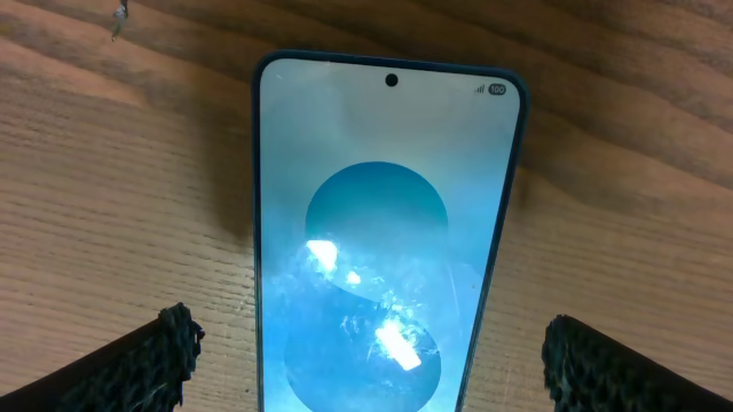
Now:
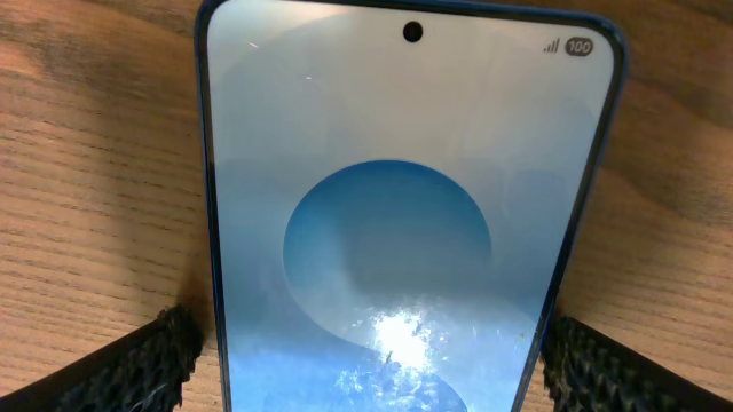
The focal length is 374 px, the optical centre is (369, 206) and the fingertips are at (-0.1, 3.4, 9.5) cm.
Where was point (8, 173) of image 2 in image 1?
[111, 171]
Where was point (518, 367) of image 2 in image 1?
[472, 311]
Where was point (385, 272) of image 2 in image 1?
[375, 240]
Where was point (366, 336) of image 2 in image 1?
[362, 289]
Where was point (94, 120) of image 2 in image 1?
[176, 135]
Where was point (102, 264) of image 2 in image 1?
[172, 238]
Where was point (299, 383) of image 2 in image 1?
[314, 328]
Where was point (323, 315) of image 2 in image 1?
[332, 272]
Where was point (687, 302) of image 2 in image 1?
[595, 266]
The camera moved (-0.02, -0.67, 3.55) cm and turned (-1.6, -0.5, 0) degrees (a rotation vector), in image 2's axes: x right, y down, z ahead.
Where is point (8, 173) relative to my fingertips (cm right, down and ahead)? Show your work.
Match in image 1: (111, 171)
Lens distortion: small
Without the rotation = (111, 171) rotated by (1.6, 0.5, 0) degrees = (115, 161)
Disparity in x = 115 - 8 = 107 px
Pixels from centre = 115 - 369 = -254 px
Depth = (focal length · move right - pixels from centre · move ahead) / disparity = (374 · (-0.02) - (-254) · 3.55) / 107 = (-7.48 - (-901.7)) / 107 = 894.22 / 107 = 8.4 cm
Right of the camera = (x - centre x) · depth / focal length = (8 - 369) · 8.4 / 374 = -8.1 cm
Down from the camera = (y - centre y) · depth / focal length = (173 - 206) · 8.4 / 374 = -0.7 cm
Offset = (right, down, depth) - fingertips = (-8.1, -0.7, 8.4) - (-0.1, 3.4, 9.5) = (-8.0, -4.1, -1.1) cm
Is that point where the fingertips would close? no
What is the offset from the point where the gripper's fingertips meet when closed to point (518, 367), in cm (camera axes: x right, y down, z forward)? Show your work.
Match in image 1: (472, 311)
Lens distortion: small
Without the rotation = (472, 311) rotated by (1.6, 0.5, 0) degrees = (475, 300)
Disparity in y = 300 - 367 = -67 px
Pixels from centre = 300 - 206 = 94 px
Depth = (focal length · move down - pixels from centre · move ahead) / disparity = (374 · (-0.67) - 94 · 3.55) / (-67) = (-250.58 - 333.7) / (-67) = -584.28 / (-67) = 8.7 cm
Right of the camera = (x - centre x) · depth / focal length = (518 - 369) · 8.7 / 374 = 3.5 cm
Down from the camera = (y - centre y) · depth / focal length = (367 - 206) · 8.7 / 374 = 3.7 cm
Offset = (right, down, depth) - fingertips = (3.5, 3.7, 8.7) - (-0.1, 3.4, 9.5) = (3.6, 0.3, -0.8) cm
Is that point where the fingertips would close? maybe
